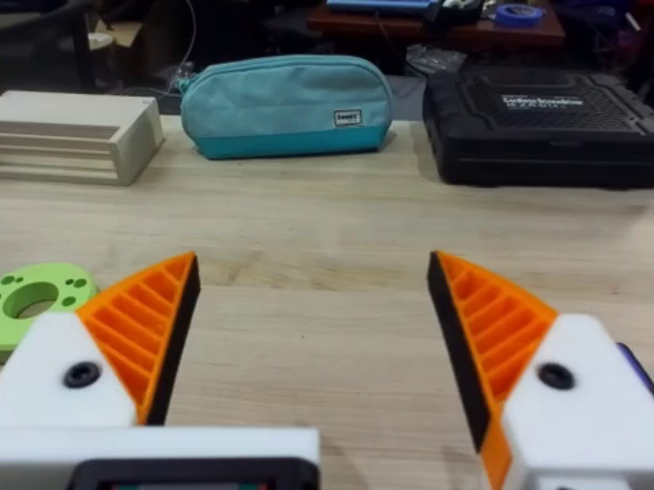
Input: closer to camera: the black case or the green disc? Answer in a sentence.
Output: Comparing the black case and the green disc, the smaller distance from the camera belongs to the green disc.
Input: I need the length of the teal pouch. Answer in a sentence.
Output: Tip to tip, the teal pouch measures about 23.7 cm.
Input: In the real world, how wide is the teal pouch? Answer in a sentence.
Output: The breadth of the teal pouch is about 10.6 cm.
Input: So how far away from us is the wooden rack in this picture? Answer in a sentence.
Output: The wooden rack is at a depth of 53.2 cm.
